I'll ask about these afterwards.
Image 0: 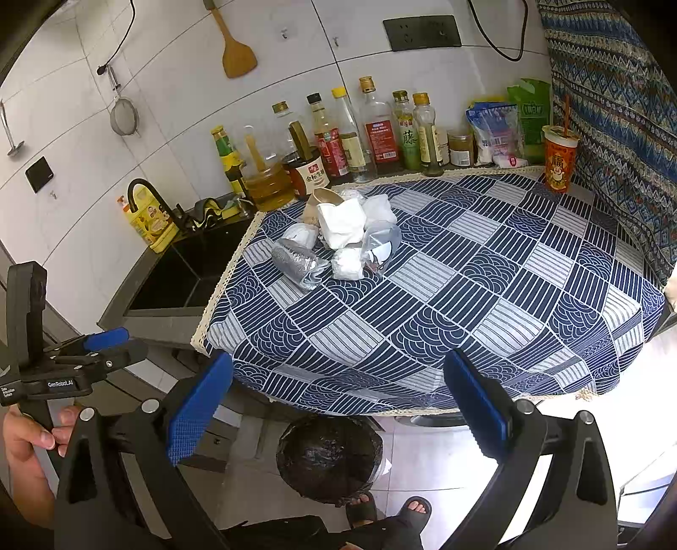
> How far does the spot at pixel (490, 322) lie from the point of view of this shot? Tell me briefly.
It's about 28.0 centimetres away.
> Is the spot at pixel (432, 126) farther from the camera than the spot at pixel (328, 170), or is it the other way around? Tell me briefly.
The more distant is the spot at pixel (328, 170).
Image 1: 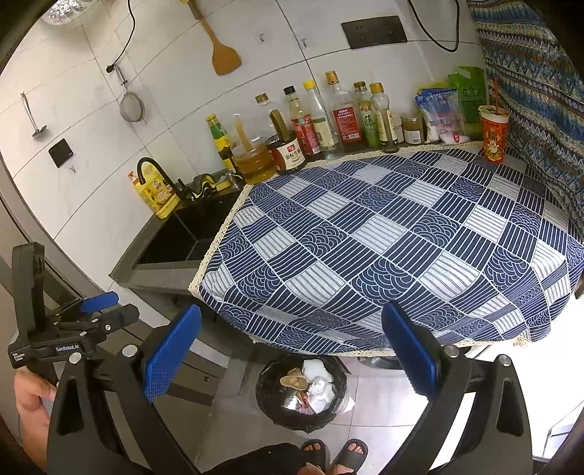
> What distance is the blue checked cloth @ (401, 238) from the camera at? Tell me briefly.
I'd say 34.5 centimetres.
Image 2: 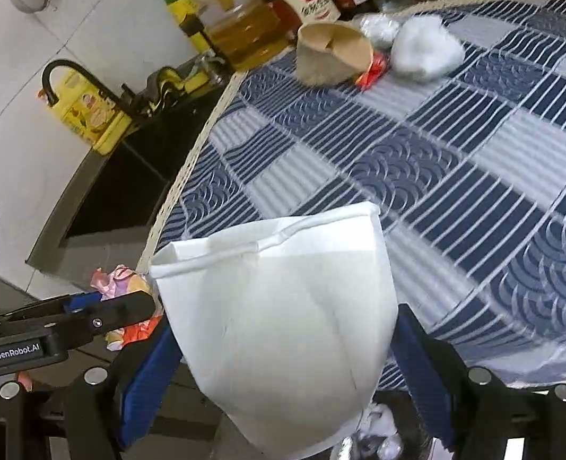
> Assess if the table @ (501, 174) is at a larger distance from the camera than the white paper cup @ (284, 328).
yes
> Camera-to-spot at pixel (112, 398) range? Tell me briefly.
6.8 centimetres, roughly.
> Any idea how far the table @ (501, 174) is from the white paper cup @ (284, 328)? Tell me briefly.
Roughly 18.7 centimetres.
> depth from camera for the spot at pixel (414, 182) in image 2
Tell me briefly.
It's 22.2 centimetres away.
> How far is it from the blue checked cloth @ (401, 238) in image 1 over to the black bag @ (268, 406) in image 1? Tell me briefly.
Best guess: 57.1 centimetres.
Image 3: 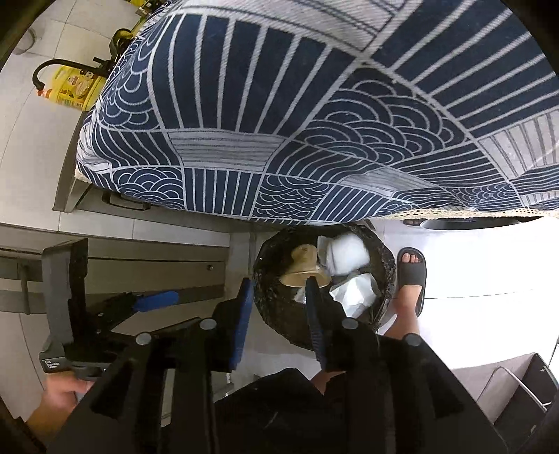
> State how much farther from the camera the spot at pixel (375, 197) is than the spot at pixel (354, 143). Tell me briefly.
Just about 11.4 centimetres.
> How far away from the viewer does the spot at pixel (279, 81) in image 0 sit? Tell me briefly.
Depth: 49.6 centimetres.
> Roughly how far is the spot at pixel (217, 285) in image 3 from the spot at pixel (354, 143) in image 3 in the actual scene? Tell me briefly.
That's roughly 106.8 centimetres.
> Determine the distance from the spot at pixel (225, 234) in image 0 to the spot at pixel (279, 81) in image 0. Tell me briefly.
47.1 centimetres
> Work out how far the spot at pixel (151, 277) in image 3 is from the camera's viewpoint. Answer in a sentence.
The camera is 73.7 centimetres from the spot at pixel (151, 277) in image 3.
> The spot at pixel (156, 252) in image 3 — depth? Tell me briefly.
75.7 centimetres or so.
